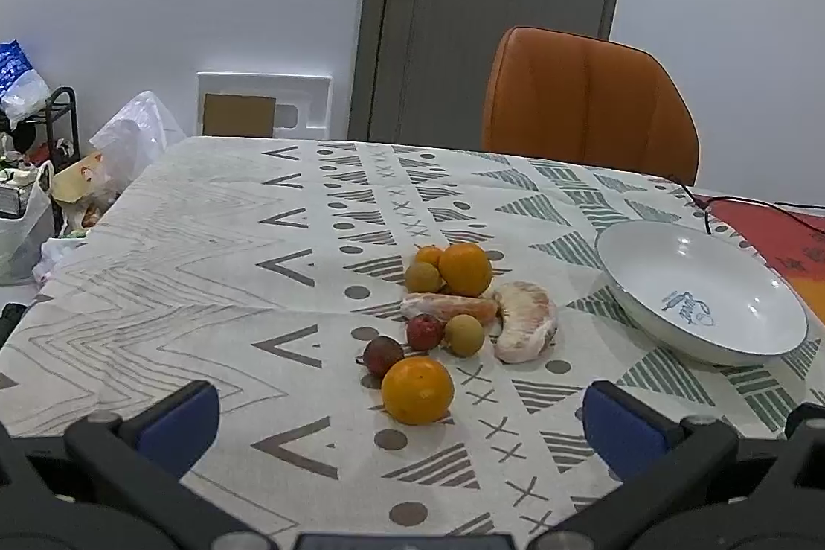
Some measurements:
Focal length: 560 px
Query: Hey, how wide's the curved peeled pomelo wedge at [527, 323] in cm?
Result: Around 4.0 centimetres
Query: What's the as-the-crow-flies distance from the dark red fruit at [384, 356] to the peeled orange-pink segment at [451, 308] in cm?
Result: Around 7.2 centimetres
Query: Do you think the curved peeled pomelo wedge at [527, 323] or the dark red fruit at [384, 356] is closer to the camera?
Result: The dark red fruit
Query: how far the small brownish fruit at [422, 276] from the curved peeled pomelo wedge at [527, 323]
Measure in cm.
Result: Around 8.5 centimetres
